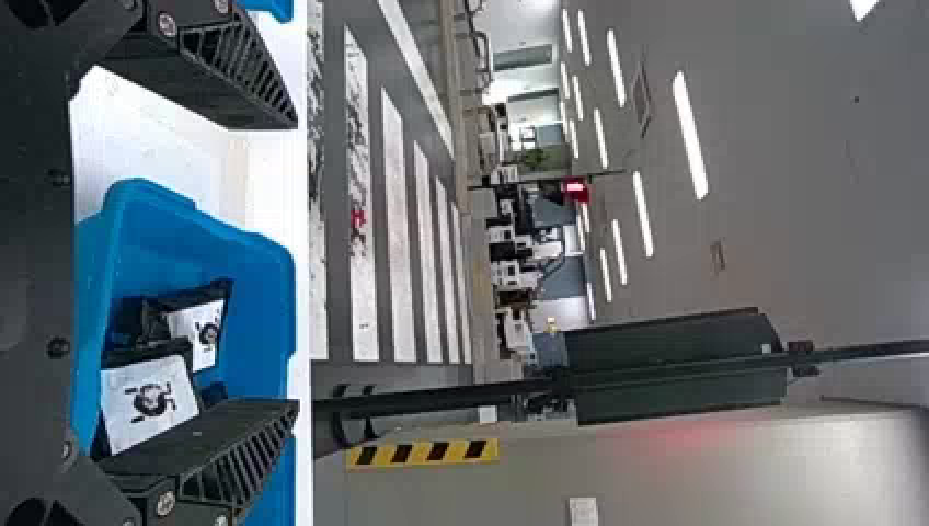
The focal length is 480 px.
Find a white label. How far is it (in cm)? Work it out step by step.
Location: (196, 323)
Edge pixels: (195, 308), (210, 365)
Size in pixels = √((210 - 195)² + (365 - 308)²) = 59 px
Actual size ≈ 5.4 cm
Depth = focal length × actual size / size in pixels = 480 × 5.4 / 59 = 43.9 cm
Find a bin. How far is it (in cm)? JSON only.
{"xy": [156, 248], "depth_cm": 44.4}
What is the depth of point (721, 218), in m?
4.069
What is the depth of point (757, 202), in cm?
340.8
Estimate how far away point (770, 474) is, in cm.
210.2
